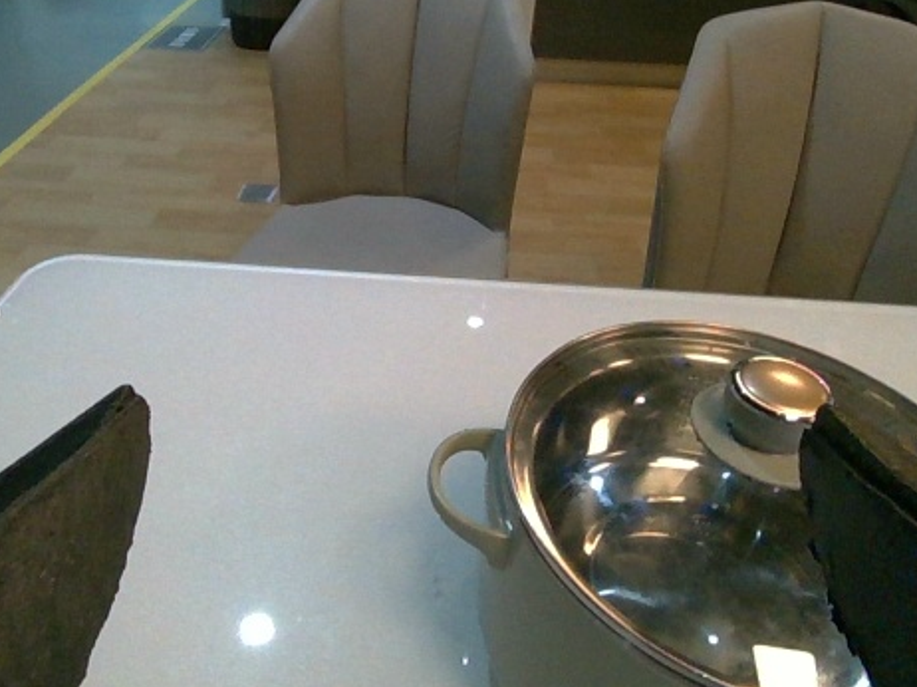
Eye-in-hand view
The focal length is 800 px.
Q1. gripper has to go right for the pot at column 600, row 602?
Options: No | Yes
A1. Yes

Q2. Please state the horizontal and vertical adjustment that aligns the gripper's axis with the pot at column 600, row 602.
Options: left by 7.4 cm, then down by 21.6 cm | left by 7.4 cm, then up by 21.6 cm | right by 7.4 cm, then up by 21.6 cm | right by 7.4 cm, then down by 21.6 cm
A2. right by 7.4 cm, then down by 21.6 cm

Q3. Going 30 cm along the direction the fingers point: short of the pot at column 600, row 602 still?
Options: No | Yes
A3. No

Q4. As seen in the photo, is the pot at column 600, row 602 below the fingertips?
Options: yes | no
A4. yes

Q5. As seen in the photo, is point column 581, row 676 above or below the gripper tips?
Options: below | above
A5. below

